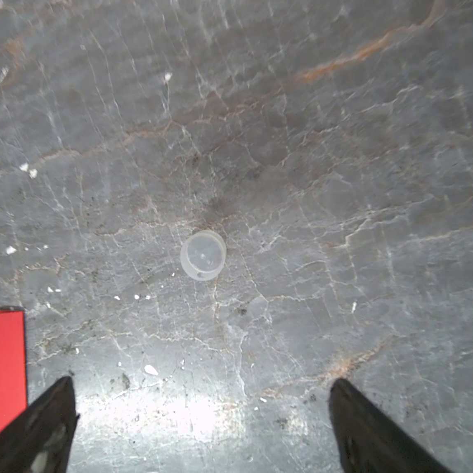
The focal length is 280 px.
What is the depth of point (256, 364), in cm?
17.7
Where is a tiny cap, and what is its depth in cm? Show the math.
Position in the image: (203, 254)
Edge pixels: (181, 266), (226, 246)
Apparent span = √((226 - 181)² + (266 - 246)²) = 49 px
Physical span ≈ 2.8 cm
Depth = focal length · physical span / apparent span = 280 · 2.8 / 49 = 16.0 cm
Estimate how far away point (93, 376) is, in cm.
18.9
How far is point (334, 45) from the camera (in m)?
0.163
